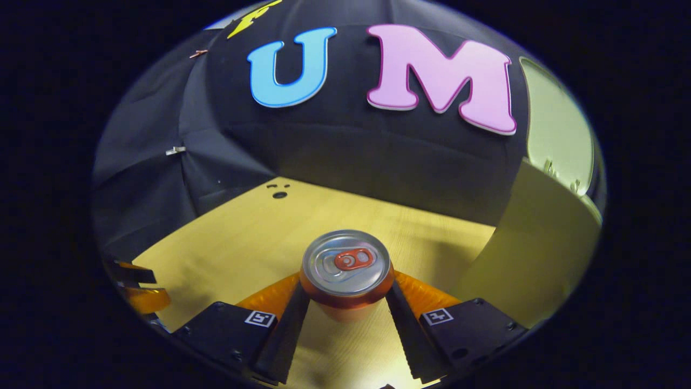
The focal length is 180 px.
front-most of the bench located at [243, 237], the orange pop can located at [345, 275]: orange pop can
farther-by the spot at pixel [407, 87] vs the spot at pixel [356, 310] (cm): 20
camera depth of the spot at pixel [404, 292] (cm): 10
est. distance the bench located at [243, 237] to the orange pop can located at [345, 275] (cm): 40
